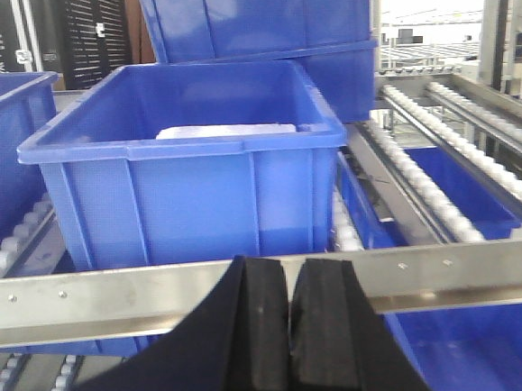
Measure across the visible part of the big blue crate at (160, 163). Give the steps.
Real span ~ 32.1 cm
Edge pixels: (42, 173), (336, 149)
Span in pixels = sqrt((336 - 42)**2 + (173 - 149)**2) = 295 px
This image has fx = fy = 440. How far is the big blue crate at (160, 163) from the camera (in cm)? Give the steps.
Depth = focal length * real span / span in pixels = 440 * 32.1 / 295 = 47.9 cm
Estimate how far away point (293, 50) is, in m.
0.902
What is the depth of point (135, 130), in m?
0.830
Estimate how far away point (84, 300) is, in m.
0.515
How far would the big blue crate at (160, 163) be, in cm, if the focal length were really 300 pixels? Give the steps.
Depth = focal length * real span / span in pixels = 300 * 32.1 / 295 = 32.6 cm
